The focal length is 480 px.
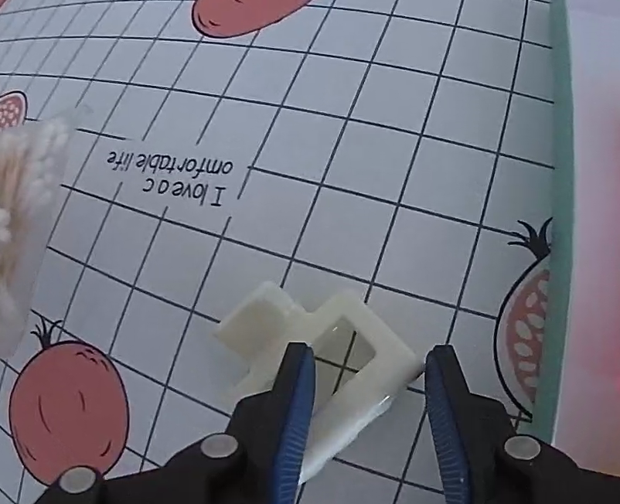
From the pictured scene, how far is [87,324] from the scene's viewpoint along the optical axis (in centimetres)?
18.0

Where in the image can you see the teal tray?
[557,183]

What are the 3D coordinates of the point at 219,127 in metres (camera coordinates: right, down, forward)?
(-0.038, -0.051, 0.193)

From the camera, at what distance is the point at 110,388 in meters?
0.169

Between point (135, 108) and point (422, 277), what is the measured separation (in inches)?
6.05

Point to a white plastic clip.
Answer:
(318, 369)

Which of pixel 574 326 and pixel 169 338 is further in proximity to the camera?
pixel 169 338

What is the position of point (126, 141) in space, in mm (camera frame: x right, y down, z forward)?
(-86, -50, 205)

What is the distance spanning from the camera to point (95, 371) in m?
0.173

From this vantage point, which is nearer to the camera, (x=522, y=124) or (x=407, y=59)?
(x=522, y=124)

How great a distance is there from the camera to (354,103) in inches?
7.12

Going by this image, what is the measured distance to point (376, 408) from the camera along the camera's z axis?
13.2 centimetres

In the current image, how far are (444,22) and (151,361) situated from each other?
18.3 cm

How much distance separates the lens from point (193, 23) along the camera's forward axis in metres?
0.220

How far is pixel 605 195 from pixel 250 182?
0.132m

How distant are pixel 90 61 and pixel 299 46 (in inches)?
4.96

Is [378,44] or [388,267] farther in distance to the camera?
[378,44]

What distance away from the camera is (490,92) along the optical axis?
169 mm

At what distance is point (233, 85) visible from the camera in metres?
0.199
